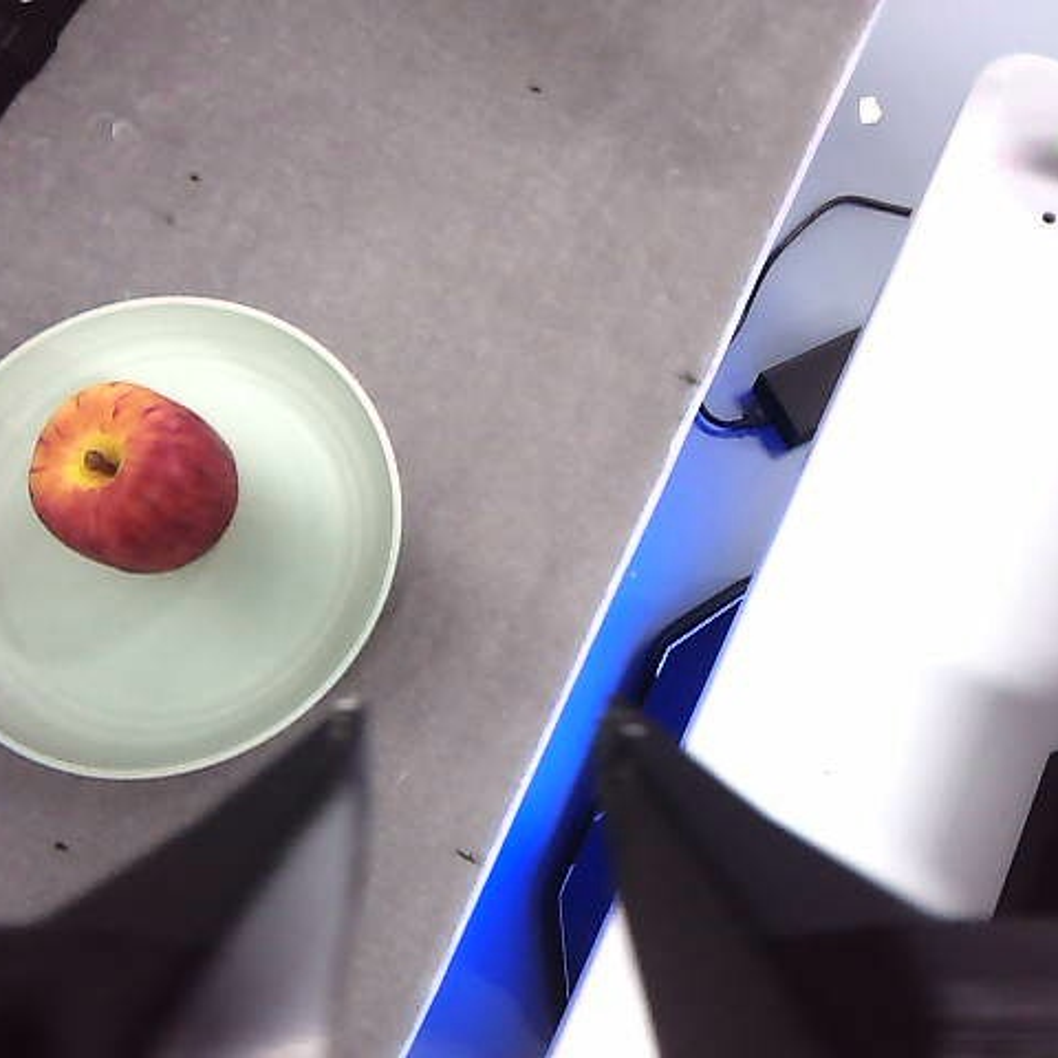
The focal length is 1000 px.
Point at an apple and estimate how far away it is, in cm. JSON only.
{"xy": [131, 479], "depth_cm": 36.0}
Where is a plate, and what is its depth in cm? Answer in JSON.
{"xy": [106, 673], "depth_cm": 40.4}
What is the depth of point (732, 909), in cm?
8.2
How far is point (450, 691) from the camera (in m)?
0.401
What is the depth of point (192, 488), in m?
0.380
